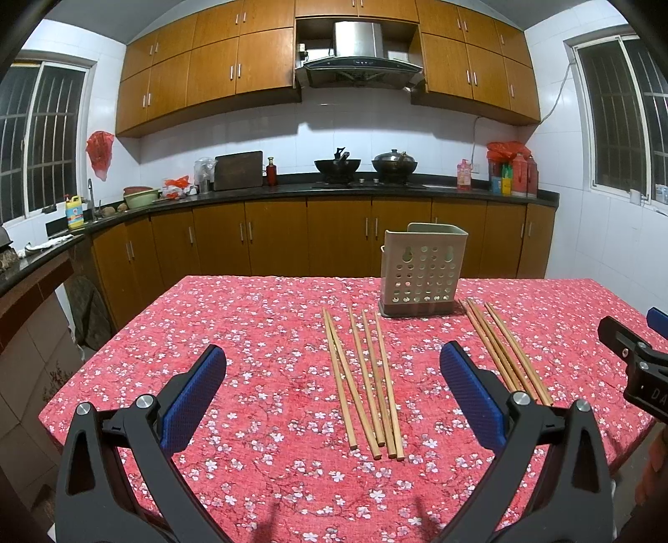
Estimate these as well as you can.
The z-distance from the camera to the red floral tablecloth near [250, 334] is 0.37 m.
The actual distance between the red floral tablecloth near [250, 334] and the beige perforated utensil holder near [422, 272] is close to 0.28 m.
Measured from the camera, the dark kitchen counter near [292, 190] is 1.49 m away.
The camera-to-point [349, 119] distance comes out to 1.77 m.
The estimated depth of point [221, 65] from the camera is 1.26 m.
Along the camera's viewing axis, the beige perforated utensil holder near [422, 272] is 0.38 m out.
